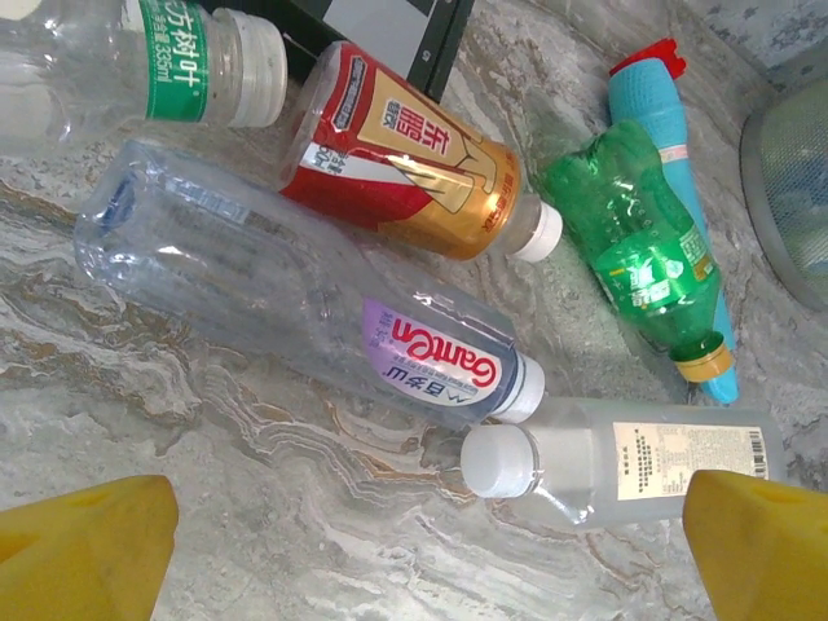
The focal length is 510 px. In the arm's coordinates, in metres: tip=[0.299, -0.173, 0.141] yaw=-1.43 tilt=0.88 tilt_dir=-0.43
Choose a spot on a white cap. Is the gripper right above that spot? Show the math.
White cap: at (497, 461)
Where the gripper would land: (251, 472)
Offset right in the image ≈ 0.088 m
Offset up in the image ≈ 0.004 m
Image right, in the arm's axes = (cos(yaw), sin(yaw)) = (cos(-1.43), sin(-1.43)) = (0.140, -0.990)
Image up, in the arm's axes = (-sin(yaw), cos(yaw)) = (0.990, 0.140)
Move = offset right × image right + offset up × image up = 0.088 × (0.140, -0.990) + 0.004 × (0.990, 0.140) = (0.016, -0.087) m
New position = tip + move = (0.299, -0.173) + (0.016, -0.087) = (0.315, -0.260) m
Length of the move = √(0.016² + (-0.087)²) = 0.088 m
Lined up (within 0.02 m)? 0.088 ≥ 0.02, so no
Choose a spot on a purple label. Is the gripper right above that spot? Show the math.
Purple label: at (427, 352)
Where the gripper would land: (251, 472)
Offset right in the image ≈ 0.045 m
Offset up in the image ≈ 0.043 m
Image right, in the arm's axes = (cos(yaw), sin(yaw)) = (cos(-1.43), sin(-1.43)) = (0.140, -0.990)
Image up, in the arm's axes = (-sin(yaw), cos(yaw)) = (0.990, 0.140)
Move = offset right × image right + offset up × image up = 0.045 × (0.140, -0.990) + 0.043 × (0.990, 0.140) = (0.049, -0.039) m
New position = tip + move = (0.299, -0.173) + (0.049, -0.039) = (0.348, -0.212) m
Length of the move = √(0.049² + (-0.039)²) = 0.063 m
Lined up (within 0.02 m)? 0.063 ≥ 0.02, so no
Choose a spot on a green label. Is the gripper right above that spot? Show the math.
Green label: at (167, 58)
Where the gripper would land: (251, 472)
Offset right in the image ≈ -0.050 m
Offset up in the image ≈ 0.131 m
Image right, in the arm's axes = (cos(yaw), sin(yaw)) = (cos(-1.43), sin(-1.43)) = (0.140, -0.990)
Image up, in the arm's axes = (-sin(yaw), cos(yaw)) = (0.990, 0.140)
Move = offset right × image right + offset up × image up = -0.050 × (0.140, -0.990) + 0.131 × (0.990, 0.140) = (0.123, 0.068) m
New position = tip + move = (0.299, -0.173) + (0.123, 0.068) = (0.422, -0.105) m
Length of the move = √(0.123² + 0.068²) = 0.141 m
Lined up (within 0.02 m)? 0.141 ≥ 0.02, so no
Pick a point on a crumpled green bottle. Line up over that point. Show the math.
Crumpled green bottle: at (642, 252)
Where the gripper would land: (251, 472)
Offset right in the image ≈ 0.188 m
Offset up in the image ≈ 0.112 m
Image right, in the arm's axes = (cos(yaw), sin(yaw)) = (cos(-1.43), sin(-1.43)) = (0.140, -0.990)
Image up, in the arm's axes = (-sin(yaw), cos(yaw)) = (0.990, 0.140)
Move = offset right × image right + offset up × image up = 0.188 × (0.140, -0.990) + 0.112 × (0.990, 0.140) = (0.137, -0.170) m
New position = tip + move = (0.299, -0.173) + (0.137, -0.170) = (0.436, -0.343) m
Length of the move = √(0.137² + (-0.170)²) = 0.218 m
Lined up to begin with (within 0.02 m)? 0.218 ≥ 0.02, so no
